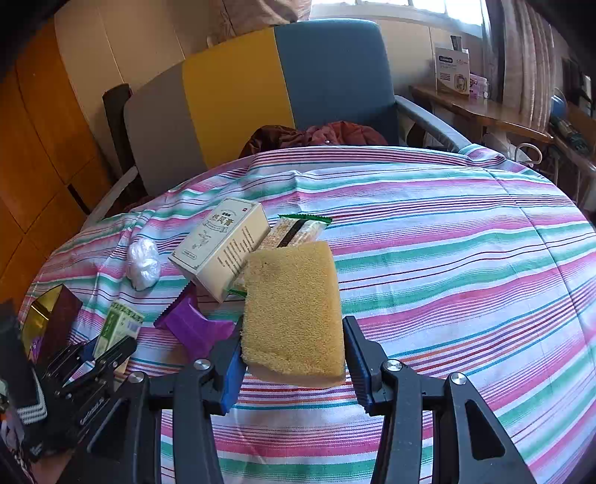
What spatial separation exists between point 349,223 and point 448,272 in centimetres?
11.8

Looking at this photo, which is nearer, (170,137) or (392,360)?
(392,360)

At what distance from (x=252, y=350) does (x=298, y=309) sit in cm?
2.7

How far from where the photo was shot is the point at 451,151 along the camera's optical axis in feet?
1.248

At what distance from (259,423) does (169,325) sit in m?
0.106

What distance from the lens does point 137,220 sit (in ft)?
1.202

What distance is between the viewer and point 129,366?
0.574 feet

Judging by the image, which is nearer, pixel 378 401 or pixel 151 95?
pixel 378 401

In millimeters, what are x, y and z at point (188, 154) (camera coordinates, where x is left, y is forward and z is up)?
(437, 784, 429)

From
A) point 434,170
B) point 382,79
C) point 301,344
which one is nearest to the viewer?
point 301,344

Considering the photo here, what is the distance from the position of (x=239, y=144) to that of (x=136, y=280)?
0.694 metres

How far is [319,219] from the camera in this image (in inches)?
9.03

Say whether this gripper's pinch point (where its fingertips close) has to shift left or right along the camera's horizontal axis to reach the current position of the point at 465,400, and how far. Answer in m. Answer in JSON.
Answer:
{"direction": "right", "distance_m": 0.056}

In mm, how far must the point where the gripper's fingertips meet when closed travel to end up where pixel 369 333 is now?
71

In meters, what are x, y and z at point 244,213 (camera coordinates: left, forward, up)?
(0.050, 0.214, 0.045)

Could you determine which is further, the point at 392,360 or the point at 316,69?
the point at 316,69

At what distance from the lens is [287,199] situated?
0.287 m

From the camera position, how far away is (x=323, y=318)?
9.3cm

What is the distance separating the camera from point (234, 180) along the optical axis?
0.353 meters

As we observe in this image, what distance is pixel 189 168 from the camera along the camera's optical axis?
2.699 ft

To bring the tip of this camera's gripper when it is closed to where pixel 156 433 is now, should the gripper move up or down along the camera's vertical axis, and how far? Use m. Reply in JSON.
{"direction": "down", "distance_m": 0.024}

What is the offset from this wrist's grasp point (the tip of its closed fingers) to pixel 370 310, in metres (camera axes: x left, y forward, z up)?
(-0.060, 0.051, -0.005)

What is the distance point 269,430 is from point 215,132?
894 millimetres

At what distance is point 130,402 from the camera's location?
0.050 m

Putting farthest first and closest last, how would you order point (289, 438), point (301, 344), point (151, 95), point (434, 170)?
point (151, 95)
point (434, 170)
point (289, 438)
point (301, 344)

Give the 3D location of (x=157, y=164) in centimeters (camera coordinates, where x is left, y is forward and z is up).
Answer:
(61.3, 81.2, 42.5)

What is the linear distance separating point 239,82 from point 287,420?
35.14 inches
